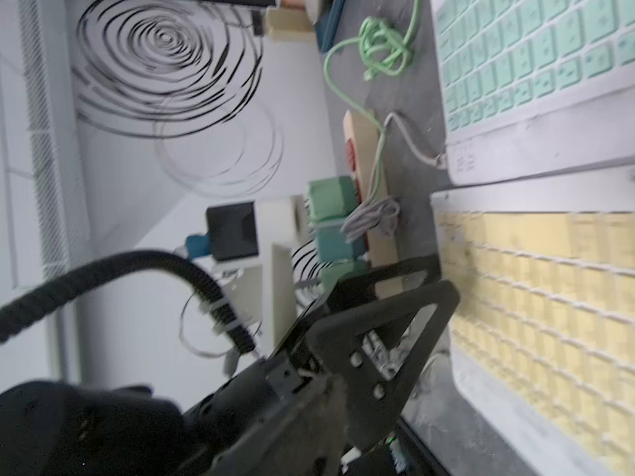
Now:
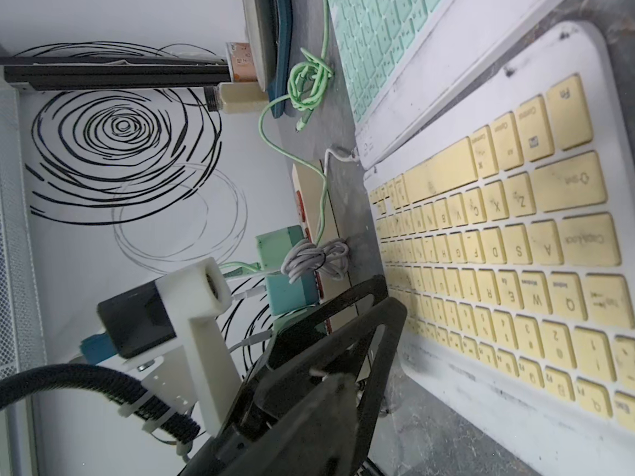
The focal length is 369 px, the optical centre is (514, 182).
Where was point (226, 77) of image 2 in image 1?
[270, 0]
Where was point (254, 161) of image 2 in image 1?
[293, 93]
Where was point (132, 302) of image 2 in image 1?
moved
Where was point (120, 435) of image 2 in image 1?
[158, 340]
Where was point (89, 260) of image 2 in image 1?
[131, 171]
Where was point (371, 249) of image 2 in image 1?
[426, 222]
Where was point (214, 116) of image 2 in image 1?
[256, 40]
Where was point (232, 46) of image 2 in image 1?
out of view
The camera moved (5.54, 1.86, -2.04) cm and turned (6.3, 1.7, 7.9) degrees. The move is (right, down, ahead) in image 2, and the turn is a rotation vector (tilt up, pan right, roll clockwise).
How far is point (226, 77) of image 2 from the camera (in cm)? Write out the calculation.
Same point in image 1: (270, 0)
Lens distortion: small, but non-square pixels can throw off triangulation
Depth ≈ 78.4 cm
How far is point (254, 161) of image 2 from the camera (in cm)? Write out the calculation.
Same point in image 1: (293, 93)
Lens distortion: small
With the camera's turn undone = (293, 93) rotated by (-6.3, -1.7, -7.9) degrees = (274, 165)
Shift in x = 274 - 254 = 20 px
Pixels from centre = 274 - 514 = -240 px
Depth = (focal length * move right - pixels from centre * move ahead) / shift = (369 * 5.54 - (-240) * (-2.04)) / 20 = (2044.26 - 489.6) / 20 = 1554.66 / 20 = 77.7 cm
